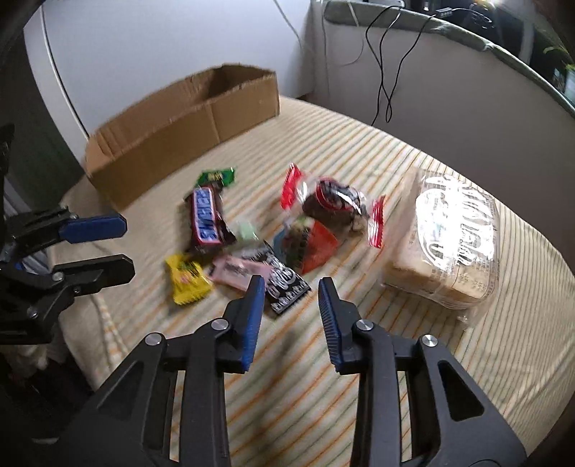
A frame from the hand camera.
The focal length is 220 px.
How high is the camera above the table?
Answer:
About 0.148 m.
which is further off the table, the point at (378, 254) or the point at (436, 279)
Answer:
The point at (436, 279).
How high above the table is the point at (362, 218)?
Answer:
About 0.017 m.
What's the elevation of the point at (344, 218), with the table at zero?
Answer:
About 0.021 m.
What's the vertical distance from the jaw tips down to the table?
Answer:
About 0.020 m.
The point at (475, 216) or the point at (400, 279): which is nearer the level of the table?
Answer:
The point at (400, 279).
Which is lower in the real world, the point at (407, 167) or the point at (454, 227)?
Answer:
The point at (407, 167).
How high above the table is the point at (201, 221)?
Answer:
About 0.016 m.
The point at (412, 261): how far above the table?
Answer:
About 0.029 m.
